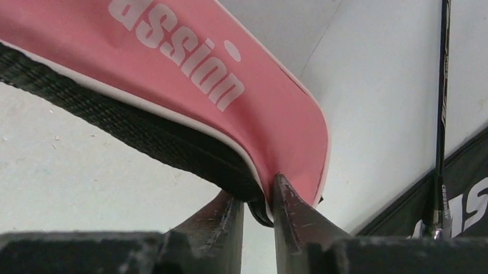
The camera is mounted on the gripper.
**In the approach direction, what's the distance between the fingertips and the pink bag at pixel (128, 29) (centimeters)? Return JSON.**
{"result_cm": 1.8}

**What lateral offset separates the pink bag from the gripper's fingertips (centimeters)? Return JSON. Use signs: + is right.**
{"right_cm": -4.5}

